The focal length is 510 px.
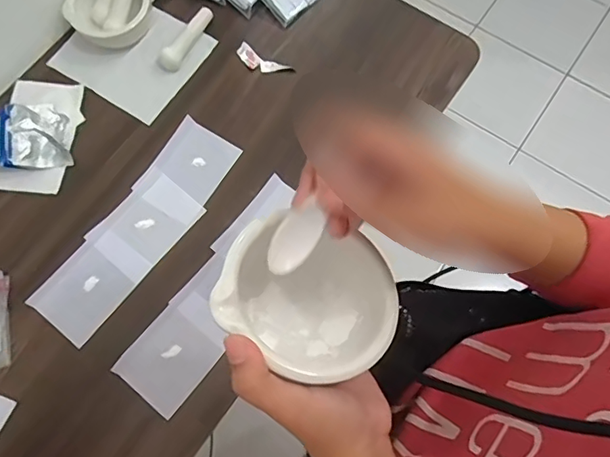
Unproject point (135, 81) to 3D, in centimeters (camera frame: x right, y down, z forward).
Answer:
(-20.9, -18.2, 62.4)

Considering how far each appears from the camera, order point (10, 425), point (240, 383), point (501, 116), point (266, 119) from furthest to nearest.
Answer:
1. point (501, 116)
2. point (266, 119)
3. point (10, 425)
4. point (240, 383)

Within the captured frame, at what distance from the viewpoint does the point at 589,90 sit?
1.493 m

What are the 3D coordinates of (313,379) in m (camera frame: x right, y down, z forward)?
(0.004, 0.075, 0.251)

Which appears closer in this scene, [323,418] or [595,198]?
[323,418]

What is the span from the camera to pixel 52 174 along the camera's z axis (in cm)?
57.9

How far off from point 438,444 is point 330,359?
0.091 metres

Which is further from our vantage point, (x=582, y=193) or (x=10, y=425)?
(x=582, y=193)

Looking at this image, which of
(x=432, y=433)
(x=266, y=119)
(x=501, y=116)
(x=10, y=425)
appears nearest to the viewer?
(x=432, y=433)

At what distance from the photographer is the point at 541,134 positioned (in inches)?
65.00

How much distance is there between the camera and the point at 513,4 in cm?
152.1

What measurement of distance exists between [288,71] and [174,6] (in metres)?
0.178

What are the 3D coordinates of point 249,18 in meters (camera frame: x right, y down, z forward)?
(-0.071, -0.269, 0.646)

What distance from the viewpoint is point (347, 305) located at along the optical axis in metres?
0.307

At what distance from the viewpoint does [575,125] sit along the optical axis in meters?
1.583

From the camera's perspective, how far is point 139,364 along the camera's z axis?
50.6 centimetres

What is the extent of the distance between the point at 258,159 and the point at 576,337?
0.389 meters

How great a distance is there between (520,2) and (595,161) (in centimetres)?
55.5

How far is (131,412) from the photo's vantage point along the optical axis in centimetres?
49.8

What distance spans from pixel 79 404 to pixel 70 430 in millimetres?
24

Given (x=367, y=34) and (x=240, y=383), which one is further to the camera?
(x=367, y=34)

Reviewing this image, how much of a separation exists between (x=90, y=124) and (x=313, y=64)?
0.912 feet

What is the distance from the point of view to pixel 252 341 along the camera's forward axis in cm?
24.3
